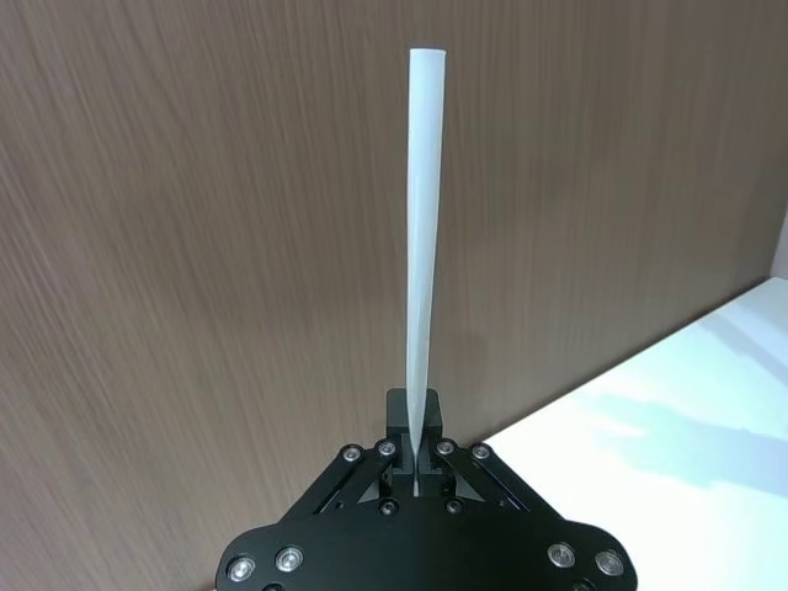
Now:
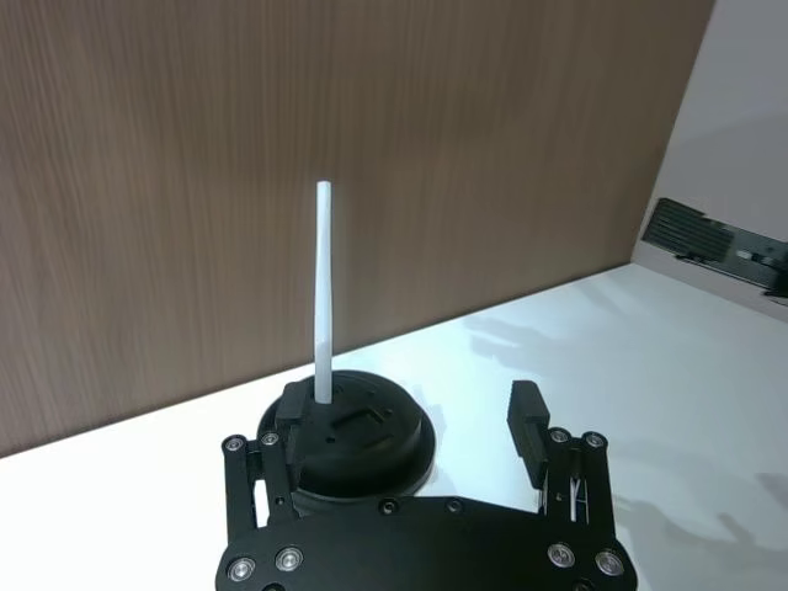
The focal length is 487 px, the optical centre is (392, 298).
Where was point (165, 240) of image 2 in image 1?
[211, 412]
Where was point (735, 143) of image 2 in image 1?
out of view
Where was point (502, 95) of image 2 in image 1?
[588, 141]
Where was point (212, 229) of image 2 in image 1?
[262, 387]
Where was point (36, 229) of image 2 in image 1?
[68, 442]
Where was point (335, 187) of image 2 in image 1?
[397, 303]
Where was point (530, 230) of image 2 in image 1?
[640, 279]
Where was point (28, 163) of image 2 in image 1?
[45, 380]
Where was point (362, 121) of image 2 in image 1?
hidden
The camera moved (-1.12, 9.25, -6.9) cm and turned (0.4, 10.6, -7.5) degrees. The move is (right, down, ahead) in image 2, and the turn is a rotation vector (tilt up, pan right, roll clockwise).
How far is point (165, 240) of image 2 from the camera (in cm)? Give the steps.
Same point in image 1: (211, 412)
Lens distortion: small
Corrected for the turn = (211, 412) rotated by (-0.4, -10.6, 7.5) degrees = (84, 393)
Disparity in y = 393 − 240 = 153 px
Pixels from centre = 393 − 298 = 95 px
Depth = (focal length × move down − pixels from centre × move ahead) / disparity = (487 × 9.25 − 95 × (-6.9)) / 153 = (4504.75 − (-655.5)) / 153 = 5160.25 / 153 = 33.7 cm
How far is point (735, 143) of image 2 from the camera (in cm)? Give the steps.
Same point in image 1: out of view, so can't triangulate
Depth by eye ≈ 61.9 cm
